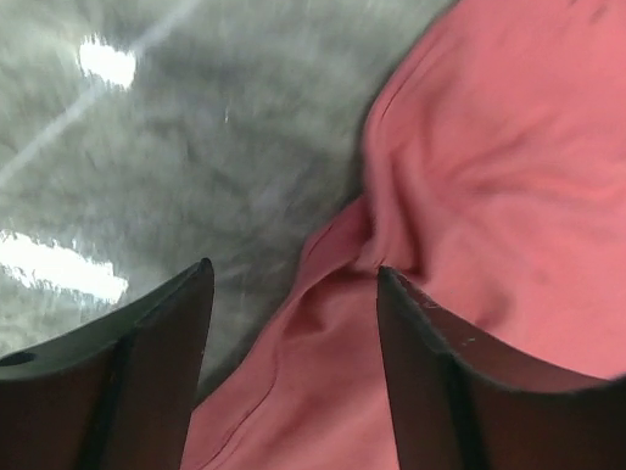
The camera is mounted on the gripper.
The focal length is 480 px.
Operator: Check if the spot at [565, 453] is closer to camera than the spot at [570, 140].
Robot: yes
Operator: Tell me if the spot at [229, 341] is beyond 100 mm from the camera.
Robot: yes
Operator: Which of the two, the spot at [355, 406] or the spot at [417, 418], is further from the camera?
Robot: spot at [355, 406]
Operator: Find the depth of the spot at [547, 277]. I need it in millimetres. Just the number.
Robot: 232
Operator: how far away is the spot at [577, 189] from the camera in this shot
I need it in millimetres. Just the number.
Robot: 220
